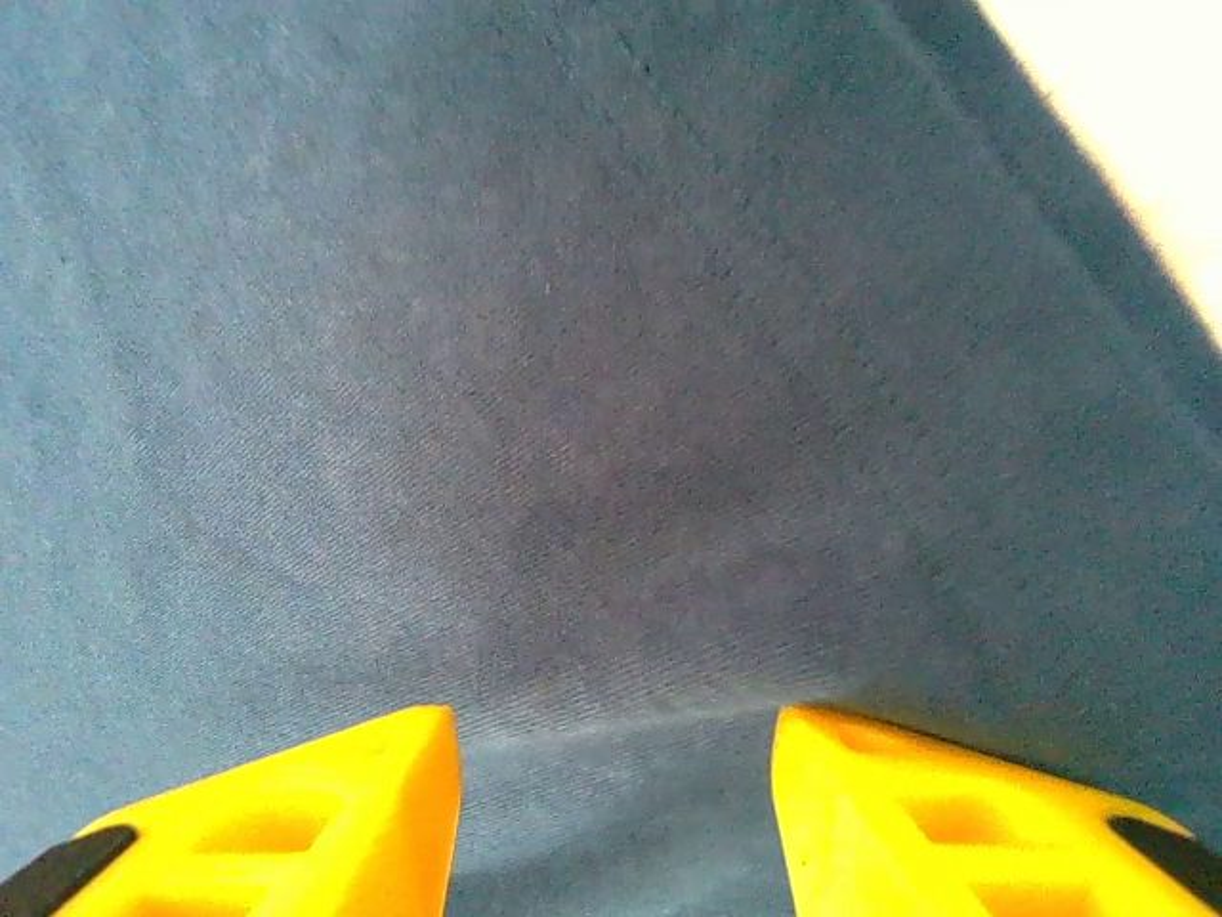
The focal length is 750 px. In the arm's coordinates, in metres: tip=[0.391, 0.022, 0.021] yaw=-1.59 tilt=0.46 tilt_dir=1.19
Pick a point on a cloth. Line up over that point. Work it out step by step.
Cloth: pixel (625, 377)
Spot straight below the gripper: (642, 703)
Offset right in the picture ≈ -0.002 m
Offset up in the picture ≈ 0.045 m
Picture right, in the arm's axes = (cos(yaw), sin(yaw)) = (cos(-1.59), sin(-1.59)) = (-0.019, -1.000)
Picture up, in the arm's axes = (-sin(yaw), cos(yaw)) = (1.000, -0.019)
Move = offset right · picture right + offset up · picture up = -0.002 · (-0.019, -1.000) + 0.045 · (1.000, -0.019) = (0.045, 0.001) m
New position = tip + move = (0.391, 0.022) + (0.045, 0.001) = (0.436, 0.023) m
Distance to move = √(0.045² + 0.001²) = 0.045 m
Lined up before moving (within 0.02 m)? 0.045 ≥ 0.02, so no
